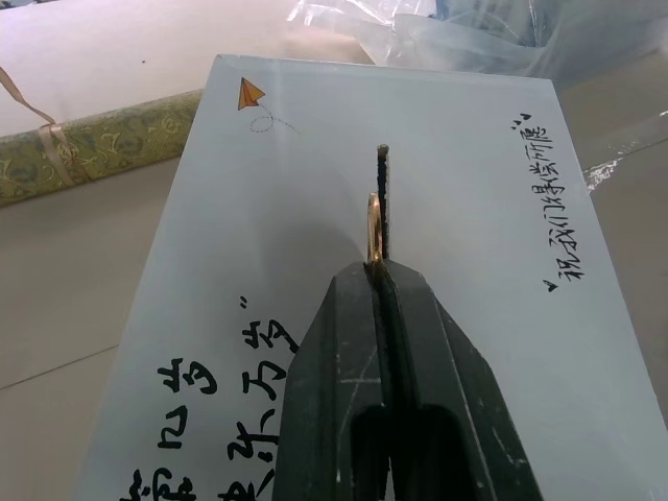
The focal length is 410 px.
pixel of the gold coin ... 373,223
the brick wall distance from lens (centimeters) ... No brick wall in this image
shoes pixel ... Shoes not visible
